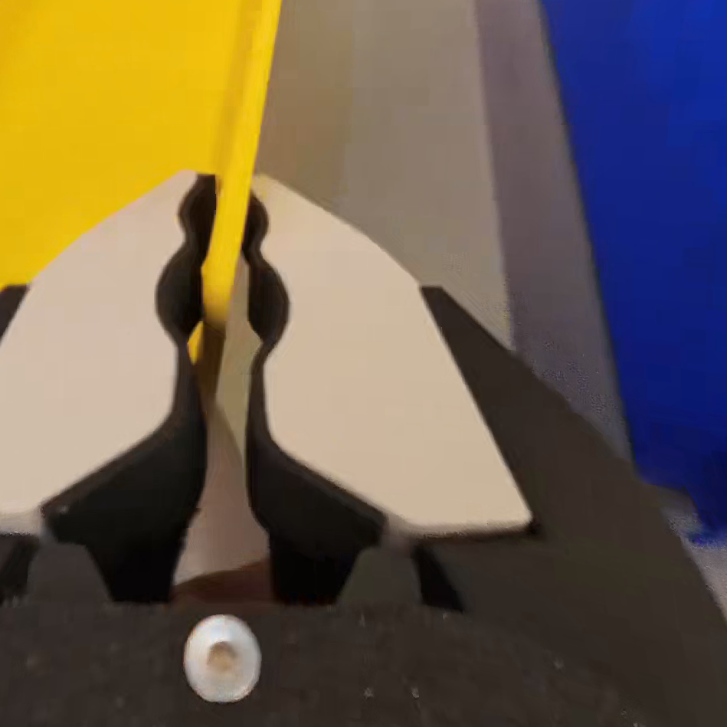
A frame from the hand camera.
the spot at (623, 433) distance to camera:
21.6 centimeters.
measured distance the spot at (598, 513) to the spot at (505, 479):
0.9 centimeters.
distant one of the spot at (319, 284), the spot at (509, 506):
The spot at (319, 284).
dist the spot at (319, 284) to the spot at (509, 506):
4.0 centimeters.
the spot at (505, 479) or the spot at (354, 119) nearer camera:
The spot at (505, 479).
